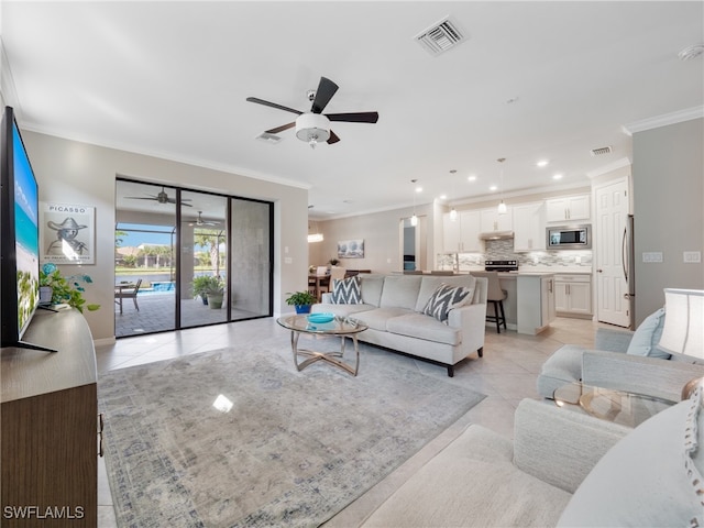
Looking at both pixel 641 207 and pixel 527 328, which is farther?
pixel 527 328

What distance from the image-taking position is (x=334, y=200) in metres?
7.71

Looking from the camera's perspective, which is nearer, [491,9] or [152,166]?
[491,9]

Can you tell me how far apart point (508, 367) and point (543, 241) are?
14.0ft

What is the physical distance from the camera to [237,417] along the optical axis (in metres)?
2.02

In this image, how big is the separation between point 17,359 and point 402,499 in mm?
1182

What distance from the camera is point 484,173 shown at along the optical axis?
17.4ft

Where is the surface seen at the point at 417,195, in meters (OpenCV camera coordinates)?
(1.57, -1.65, 7.05)

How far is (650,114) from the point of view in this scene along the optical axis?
3203 millimetres

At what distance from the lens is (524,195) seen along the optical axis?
21.1ft

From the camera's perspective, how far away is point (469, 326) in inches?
118

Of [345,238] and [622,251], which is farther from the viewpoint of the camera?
[345,238]

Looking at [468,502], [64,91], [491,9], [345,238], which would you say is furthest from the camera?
[345,238]

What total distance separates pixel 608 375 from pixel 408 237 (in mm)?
6979

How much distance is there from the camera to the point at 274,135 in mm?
3689

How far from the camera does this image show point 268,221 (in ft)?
19.2

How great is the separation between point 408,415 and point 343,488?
2.63ft

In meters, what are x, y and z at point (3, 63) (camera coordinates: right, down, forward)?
(-2.79, -1.61, 2.35)

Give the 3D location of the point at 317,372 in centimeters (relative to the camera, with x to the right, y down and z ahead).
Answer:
(-34, 105, 284)

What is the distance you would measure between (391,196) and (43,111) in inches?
233

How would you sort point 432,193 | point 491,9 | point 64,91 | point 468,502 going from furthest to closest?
point 432,193, point 64,91, point 491,9, point 468,502

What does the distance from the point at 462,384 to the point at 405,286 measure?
160cm

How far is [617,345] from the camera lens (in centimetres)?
207
